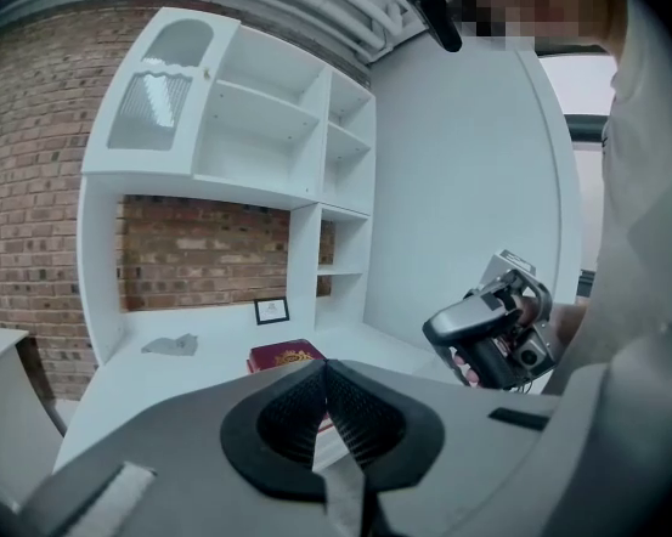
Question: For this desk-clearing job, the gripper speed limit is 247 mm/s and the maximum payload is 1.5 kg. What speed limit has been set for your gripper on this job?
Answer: The gripper speed limit is 247 mm/s.

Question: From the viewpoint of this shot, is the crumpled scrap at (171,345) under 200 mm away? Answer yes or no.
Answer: no

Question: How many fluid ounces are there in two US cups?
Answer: There are 16 US fluid ounces in two US cups.

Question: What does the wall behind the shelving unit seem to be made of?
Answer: Brick

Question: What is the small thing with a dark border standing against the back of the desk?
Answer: A small picture frame

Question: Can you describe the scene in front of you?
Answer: I'm facing a white desk with a tall shelving unit, set against a wall. A dark red item with a gold emblem, a flat grey piece and a small frame are on the desk, and most of the shelves are empty. On the right, a person is holding a grey and black device.

